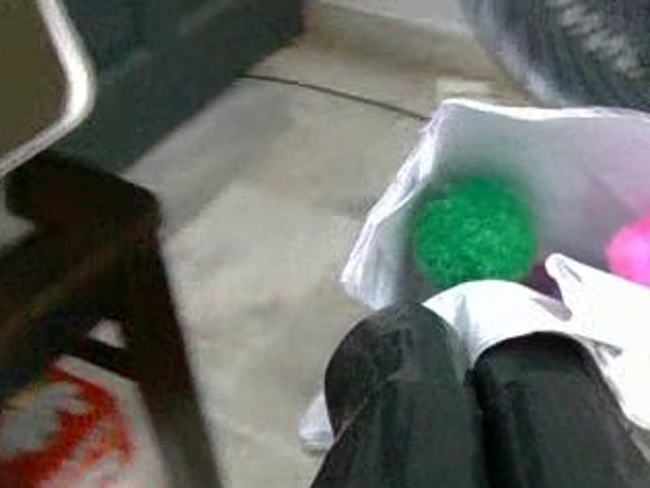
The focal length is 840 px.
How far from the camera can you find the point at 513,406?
0.07 metres

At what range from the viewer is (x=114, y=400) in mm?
889

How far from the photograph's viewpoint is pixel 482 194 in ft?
0.37

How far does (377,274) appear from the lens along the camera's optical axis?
118 mm

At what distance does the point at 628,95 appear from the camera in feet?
1.36

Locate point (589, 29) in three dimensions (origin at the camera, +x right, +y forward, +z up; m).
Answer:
(0.131, 0.417, 0.106)

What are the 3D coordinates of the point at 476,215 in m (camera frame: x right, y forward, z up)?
(0.020, 0.111, 0.004)

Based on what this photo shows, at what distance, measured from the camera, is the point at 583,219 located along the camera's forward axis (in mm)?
113

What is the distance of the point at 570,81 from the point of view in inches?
16.70

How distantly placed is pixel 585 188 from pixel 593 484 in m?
0.06

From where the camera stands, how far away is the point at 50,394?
0.89 metres

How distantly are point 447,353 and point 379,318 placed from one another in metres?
0.01

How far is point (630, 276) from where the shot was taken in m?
0.10

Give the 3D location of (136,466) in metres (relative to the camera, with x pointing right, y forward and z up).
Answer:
(-0.207, 0.937, -0.247)
